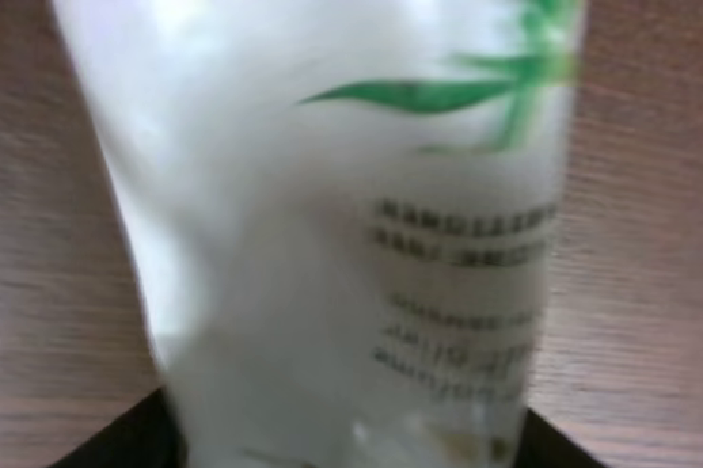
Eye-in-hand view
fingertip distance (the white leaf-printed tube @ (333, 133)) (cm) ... 5.7
